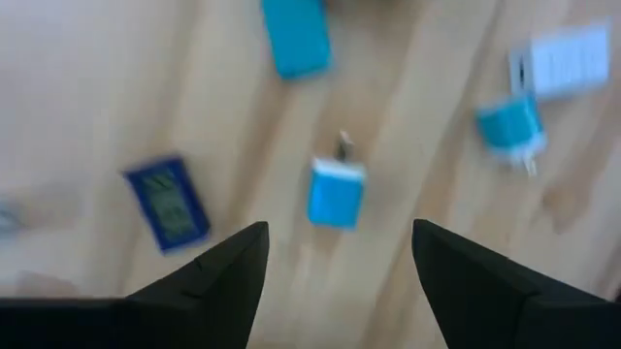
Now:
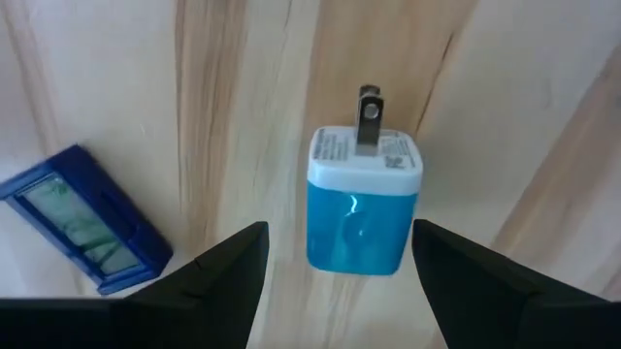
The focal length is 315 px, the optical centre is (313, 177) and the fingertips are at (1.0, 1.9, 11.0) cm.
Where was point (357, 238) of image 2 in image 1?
[334, 203]
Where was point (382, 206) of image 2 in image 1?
[347, 187]
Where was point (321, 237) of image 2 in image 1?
[316, 200]
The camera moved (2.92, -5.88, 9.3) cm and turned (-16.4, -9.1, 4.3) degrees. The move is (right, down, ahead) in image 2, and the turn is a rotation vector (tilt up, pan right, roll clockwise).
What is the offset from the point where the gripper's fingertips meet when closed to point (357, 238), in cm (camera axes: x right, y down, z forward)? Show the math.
Match in image 1: (334, 203)
Lens distortion: small
Corrected for the turn = (334, 203) rotated by (16.4, 9.1, -4.3) degrees = (385, 108)
Parallax in y = 108 - 238 = -130 px
Pixels from centre = 108 - 177 = -69 px
Depth = (focal length * move down - pixels from centre * move ahead) / parallax = (315 * (-5.88) - (-69) * 9.3) / (-130) = (-1852.2 - (-641.7)) / (-130) = -1210.5 / (-130) = 9.3 cm
Right of the camera = (x - centre x) * depth / focal length = (357 - 313) * 9.3 / 315 = 1.3 cm
Down from the camera = (y - centre y) * depth / focal length = (238 - 177) * 9.3 / 315 = 1.8 cm
From the fingertips = (right, down, depth) - fingertips = (1.3, 1.8, 9.3) - (1.0, 1.9, 11.0) = (0.3, -0.1, -1.7) cm
Would the fingertips close on that exact spot? yes
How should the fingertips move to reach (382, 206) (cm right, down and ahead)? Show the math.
Match in image 1: (347, 187)
Lens distortion: small
Corrected for the turn = (347, 187) rotated by (16.4, 9.1, -4.3) degrees = (399, 89)
Parallax in y = 89 - 206 = -117 px
Pixels from centre = 89 - 177 = -88 px
Depth = (focal length * move down - pixels from centre * move ahead) / parallax = (315 * (-5.88) - (-88) * 9.3) / (-117) = (-1852.2 - (-818.4)) / (-117) = -1033.8 / (-117) = 8.8 cm
Right of the camera = (x - centre x) * depth / focal length = (382 - 313) * 8.8 / 315 = 1.9 cm
Down from the camera = (y - centre y) * depth / focal length = (206 - 177) * 8.8 / 315 = 0.8 cm
From the fingertips = (right, down, depth) - fingertips = (1.9, 0.8, 8.8) - (1.0, 1.9, 11.0) = (0.9, -1.1, -2.2) cm
Would the fingertips close on that exact spot? maybe
